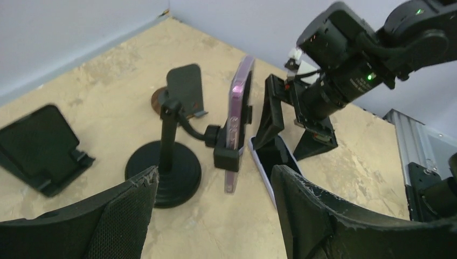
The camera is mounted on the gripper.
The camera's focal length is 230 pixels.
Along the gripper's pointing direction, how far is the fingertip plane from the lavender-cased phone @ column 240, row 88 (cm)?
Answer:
6.8 cm.
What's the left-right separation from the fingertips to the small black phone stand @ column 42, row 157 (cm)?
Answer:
21.6 cm to the left.
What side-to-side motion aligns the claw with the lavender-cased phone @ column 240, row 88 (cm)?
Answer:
1.5 cm to the right.
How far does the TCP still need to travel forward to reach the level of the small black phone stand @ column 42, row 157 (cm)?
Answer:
7.8 cm.
